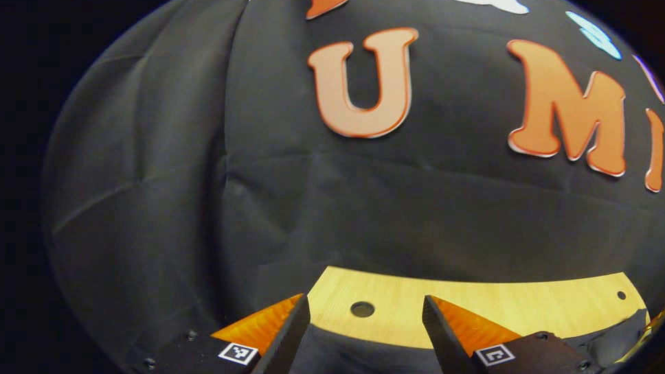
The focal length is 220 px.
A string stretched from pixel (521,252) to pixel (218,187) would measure 868 millimetres.
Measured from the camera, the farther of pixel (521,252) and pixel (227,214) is pixel (227,214).
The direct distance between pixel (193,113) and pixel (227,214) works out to 367 millimetres.
